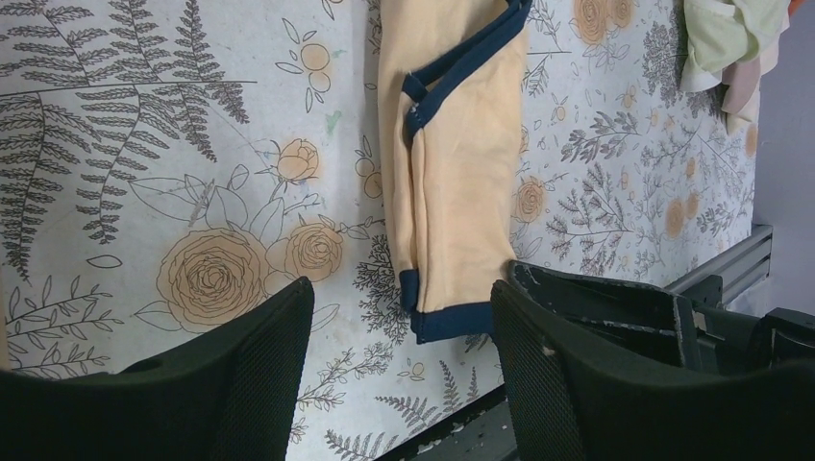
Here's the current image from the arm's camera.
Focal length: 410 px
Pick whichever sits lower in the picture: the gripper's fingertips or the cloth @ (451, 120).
the gripper's fingertips
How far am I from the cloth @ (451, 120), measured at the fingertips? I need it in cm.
8.4 cm
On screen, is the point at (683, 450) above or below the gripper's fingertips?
below
